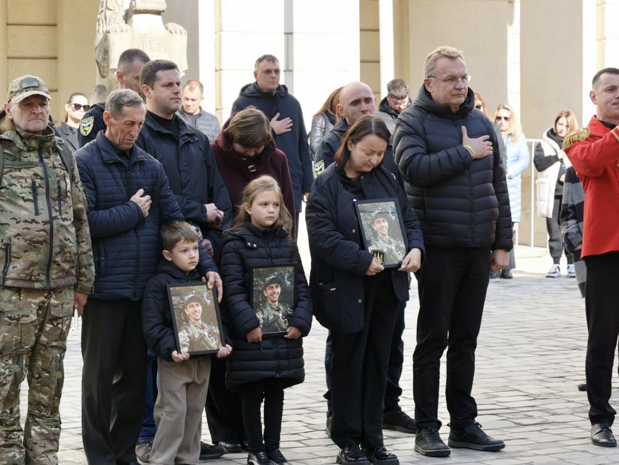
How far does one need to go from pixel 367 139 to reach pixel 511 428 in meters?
1.85

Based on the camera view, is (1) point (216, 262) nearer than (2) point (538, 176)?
Yes

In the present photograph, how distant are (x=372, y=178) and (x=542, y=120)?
451 inches

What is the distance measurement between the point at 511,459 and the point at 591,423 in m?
0.74

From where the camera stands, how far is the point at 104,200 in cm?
625

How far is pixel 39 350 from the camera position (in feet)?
19.5

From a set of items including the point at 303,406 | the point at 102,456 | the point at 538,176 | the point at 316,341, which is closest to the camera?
the point at 102,456

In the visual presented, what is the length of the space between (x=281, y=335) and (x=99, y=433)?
938 millimetres

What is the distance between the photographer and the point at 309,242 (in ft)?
22.2

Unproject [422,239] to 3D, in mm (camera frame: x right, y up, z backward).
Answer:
(549, -33, -6766)

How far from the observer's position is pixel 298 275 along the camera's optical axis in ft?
21.4

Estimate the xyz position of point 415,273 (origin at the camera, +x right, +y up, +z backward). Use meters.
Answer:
(0.53, -0.20, -6.93)

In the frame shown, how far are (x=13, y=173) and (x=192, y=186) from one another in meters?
1.23

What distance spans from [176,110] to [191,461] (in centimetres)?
170

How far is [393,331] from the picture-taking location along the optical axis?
7203 mm

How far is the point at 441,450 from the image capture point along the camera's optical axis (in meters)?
6.80

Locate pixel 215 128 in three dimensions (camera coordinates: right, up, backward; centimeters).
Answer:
(-80, 88, -1172)

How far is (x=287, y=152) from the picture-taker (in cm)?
1020

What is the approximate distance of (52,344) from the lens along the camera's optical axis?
5.95 meters

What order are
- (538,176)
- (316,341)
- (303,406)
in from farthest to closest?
(538,176), (316,341), (303,406)

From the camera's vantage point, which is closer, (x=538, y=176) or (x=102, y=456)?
(x=102, y=456)

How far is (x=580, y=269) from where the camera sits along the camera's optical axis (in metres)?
9.04

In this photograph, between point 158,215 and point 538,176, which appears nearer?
point 158,215
